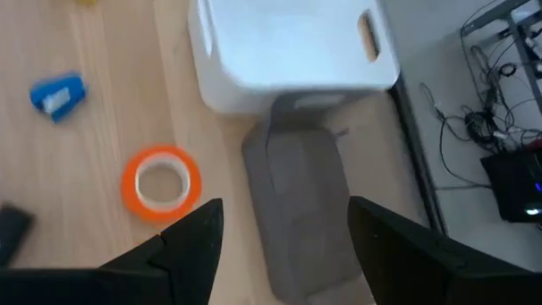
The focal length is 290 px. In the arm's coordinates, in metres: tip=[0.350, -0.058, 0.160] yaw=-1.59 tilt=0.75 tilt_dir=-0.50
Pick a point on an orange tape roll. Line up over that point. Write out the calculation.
Orange tape roll: at (155, 211)
Where the gripper would land: (193, 228)
Gap right in the picture ≈ -0.036 m
Gap up in the picture ≈ 0.011 m
Picture right, in the arm's axes = (cos(yaw), sin(yaw)) = (cos(-1.59), sin(-1.59)) = (-0.019, -1.000)
Picture up, in the arm's axes = (-sin(yaw), cos(yaw)) = (1.000, -0.019)
Move = gap right × picture right + gap up × picture up = -0.036 × (-0.019, -1.000) + 0.011 × (1.000, -0.019) = (0.012, 0.036) m
Target = tip + move = (0.350, -0.058) + (0.012, 0.036) = (0.362, -0.022) m
Distance to move = √(0.012² + 0.036²) = 0.038 m
Already lined up (within 0.02 m)? 0.038 ≥ 0.02, so no
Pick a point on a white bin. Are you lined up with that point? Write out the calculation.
White bin: at (278, 45)
Where the gripper would land: (193, 228)
Gap right in the picture ≈ 0.084 m
Gap up in the picture ≈ 0.212 m
Picture right, in the arm's axes = (cos(yaw), sin(yaw)) = (cos(-1.59), sin(-1.59)) = (-0.019, -1.000)
Picture up, in the arm's axes = (-sin(yaw), cos(yaw)) = (1.000, -0.019)
Move = gap right × picture right + gap up × picture up = 0.084 × (-0.019, -1.000) + 0.212 × (1.000, -0.019) = (0.210, -0.088) m
Target = tip + move = (0.350, -0.058) + (0.210, -0.088) = (0.560, -0.146) m
Distance to move = √(0.210² + (-0.088)²) = 0.228 m
Lined up (within 0.02 m)? 0.228 ≥ 0.02, so no
